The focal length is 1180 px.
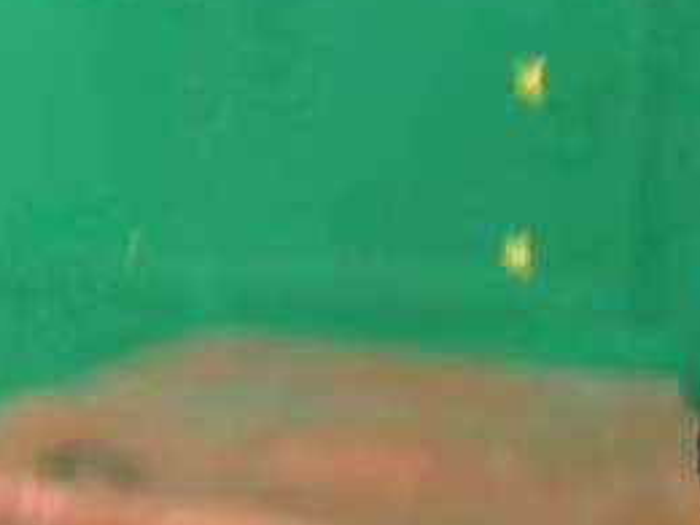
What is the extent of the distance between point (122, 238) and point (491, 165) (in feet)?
0.46

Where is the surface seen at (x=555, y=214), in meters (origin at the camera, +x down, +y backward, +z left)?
(-0.017, -0.435, -0.074)

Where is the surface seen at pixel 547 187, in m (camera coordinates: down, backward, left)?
(-0.027, -0.436, -0.071)

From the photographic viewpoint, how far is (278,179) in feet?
1.44

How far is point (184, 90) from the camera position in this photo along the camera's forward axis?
439mm

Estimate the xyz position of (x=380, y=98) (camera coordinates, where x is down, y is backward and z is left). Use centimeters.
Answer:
(-6.0, -43.7, -1.0)

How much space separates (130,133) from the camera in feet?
1.44

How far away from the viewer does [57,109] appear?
440mm

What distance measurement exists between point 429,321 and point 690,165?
0.11m

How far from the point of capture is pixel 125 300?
0.44 meters

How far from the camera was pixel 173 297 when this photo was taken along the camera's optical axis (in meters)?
0.44

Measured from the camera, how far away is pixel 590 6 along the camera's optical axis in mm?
437

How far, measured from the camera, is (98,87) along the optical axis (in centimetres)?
44.0

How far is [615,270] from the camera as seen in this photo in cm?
43.5
